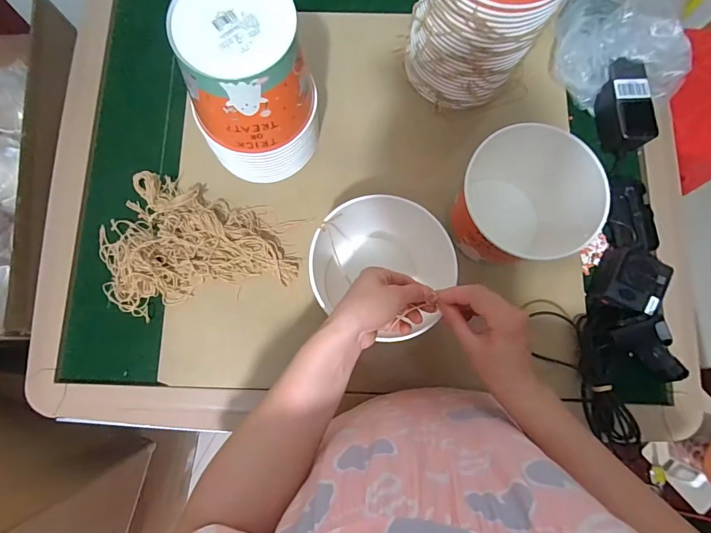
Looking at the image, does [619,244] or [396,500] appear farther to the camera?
[619,244]

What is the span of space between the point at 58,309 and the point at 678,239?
2.940 feet

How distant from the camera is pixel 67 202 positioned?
0.563 metres

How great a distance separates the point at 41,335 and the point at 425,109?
0.660 m

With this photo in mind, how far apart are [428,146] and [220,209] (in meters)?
0.339

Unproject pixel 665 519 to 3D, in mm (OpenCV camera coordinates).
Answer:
(251, 207, 352)

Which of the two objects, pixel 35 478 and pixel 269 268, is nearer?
pixel 269 268

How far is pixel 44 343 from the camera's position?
21.10 inches

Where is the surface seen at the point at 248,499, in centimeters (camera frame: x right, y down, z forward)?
(-8.4, 18.2, 31.0)

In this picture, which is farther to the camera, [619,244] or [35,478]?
[35,478]

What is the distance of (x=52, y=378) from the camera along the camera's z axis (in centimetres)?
52.6

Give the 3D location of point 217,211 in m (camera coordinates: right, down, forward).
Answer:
(-0.204, -0.081, 0.575)

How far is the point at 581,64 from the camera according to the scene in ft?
2.068

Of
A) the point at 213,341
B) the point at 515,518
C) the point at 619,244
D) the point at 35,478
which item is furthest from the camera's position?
the point at 35,478

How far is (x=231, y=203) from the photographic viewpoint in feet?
1.922

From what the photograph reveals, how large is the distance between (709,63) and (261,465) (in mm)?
1154

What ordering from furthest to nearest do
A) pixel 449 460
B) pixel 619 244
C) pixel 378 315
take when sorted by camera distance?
1. pixel 619 244
2. pixel 378 315
3. pixel 449 460

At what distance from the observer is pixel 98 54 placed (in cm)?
61.1

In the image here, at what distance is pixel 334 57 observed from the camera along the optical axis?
2.107ft

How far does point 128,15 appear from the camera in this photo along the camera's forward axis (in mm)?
622

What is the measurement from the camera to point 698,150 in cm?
93.0

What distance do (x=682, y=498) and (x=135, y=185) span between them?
1.199m

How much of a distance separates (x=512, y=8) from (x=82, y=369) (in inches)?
27.77
